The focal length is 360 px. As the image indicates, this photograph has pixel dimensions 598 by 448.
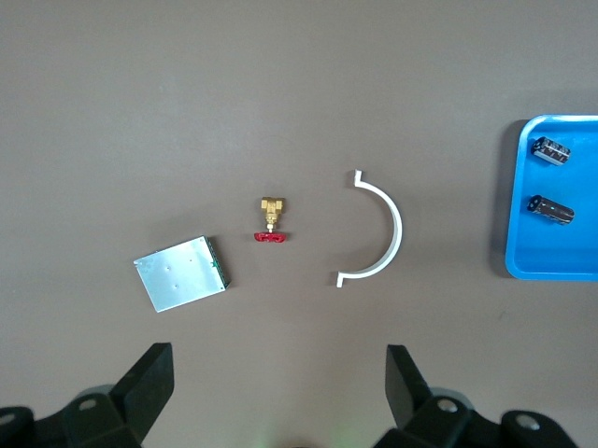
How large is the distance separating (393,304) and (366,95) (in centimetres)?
35.9

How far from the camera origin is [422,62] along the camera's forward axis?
56.6cm

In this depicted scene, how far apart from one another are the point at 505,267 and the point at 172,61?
654mm

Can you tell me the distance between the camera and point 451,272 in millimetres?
627

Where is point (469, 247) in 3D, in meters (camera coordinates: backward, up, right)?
(-0.618, -0.034, 0.287)

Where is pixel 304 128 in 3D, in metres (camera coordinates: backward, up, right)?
(-0.591, 0.163, 0.003)

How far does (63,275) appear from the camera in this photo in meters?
0.649

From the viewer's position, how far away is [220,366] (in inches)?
26.49

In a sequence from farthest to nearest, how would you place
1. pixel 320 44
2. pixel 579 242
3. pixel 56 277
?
pixel 56 277
pixel 579 242
pixel 320 44

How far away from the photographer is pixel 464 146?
1.928 ft

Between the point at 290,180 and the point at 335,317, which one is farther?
the point at 335,317

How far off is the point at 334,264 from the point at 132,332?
395mm

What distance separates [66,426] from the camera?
3.85 inches

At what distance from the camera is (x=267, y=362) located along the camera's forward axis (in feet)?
2.194

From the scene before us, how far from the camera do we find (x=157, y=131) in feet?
1.962

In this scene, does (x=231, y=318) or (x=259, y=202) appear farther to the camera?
(x=231, y=318)

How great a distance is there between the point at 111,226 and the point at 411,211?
519mm

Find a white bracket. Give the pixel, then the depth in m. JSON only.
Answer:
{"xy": [398, 229], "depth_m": 0.590}
